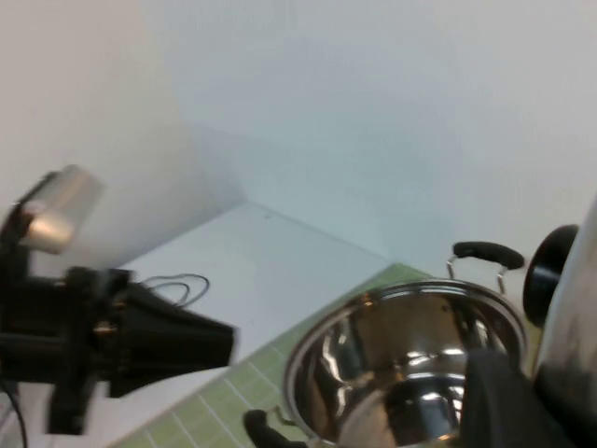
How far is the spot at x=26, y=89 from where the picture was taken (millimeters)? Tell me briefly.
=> In camera coordinates, the spot at x=26, y=89 has a depth of 1141mm.
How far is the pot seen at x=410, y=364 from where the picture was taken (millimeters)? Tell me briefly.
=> In camera coordinates, the pot seen at x=410, y=364 has a depth of 658mm.
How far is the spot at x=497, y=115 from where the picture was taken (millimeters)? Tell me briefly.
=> In camera coordinates, the spot at x=497, y=115 has a depth of 604mm.
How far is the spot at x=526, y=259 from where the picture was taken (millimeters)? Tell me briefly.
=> In camera coordinates, the spot at x=526, y=259 has a depth of 684mm.
